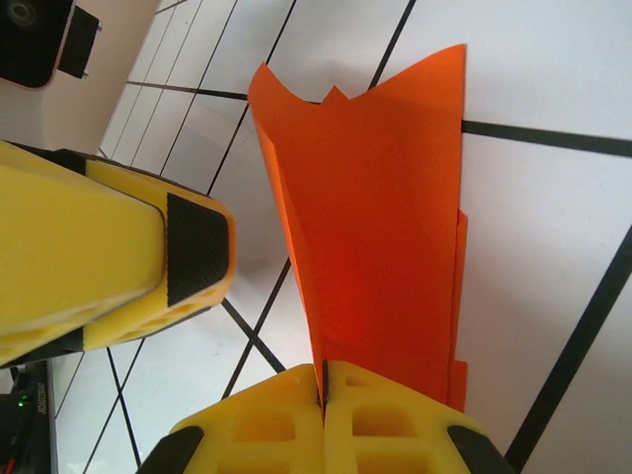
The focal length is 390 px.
Q: In this image, is the spot at (384,400) over 31 millimetres away from the camera?
A: yep
Q: From where this photo was taken, how far away is the spot at (523,201) in mm? Roughly is fine. Number only.
A: 96
Q: Quick one: depth of the spot at (413,355) in mm? Roughly is fine. Number only.
A: 104
Q: Depth-wise, the spot at (31,83) or the spot at (117,288): which comes first?
A: spot at (117,288)
Q: Please report the distance between the lens and the spot at (18,296). I need it in mm. Roughly is fine. Number only.
A: 63
